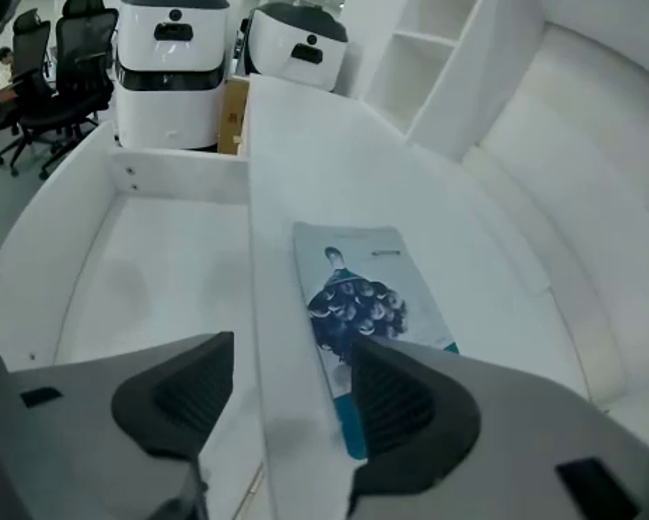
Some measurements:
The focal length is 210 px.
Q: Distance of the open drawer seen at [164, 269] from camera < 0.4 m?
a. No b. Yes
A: b
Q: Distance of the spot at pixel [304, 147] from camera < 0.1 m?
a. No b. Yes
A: a
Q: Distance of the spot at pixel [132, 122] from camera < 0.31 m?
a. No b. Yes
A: a
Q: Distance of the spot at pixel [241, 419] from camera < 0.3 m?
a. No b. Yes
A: b
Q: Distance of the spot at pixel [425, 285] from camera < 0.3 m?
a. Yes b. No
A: a
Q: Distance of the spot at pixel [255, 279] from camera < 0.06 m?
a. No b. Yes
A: a
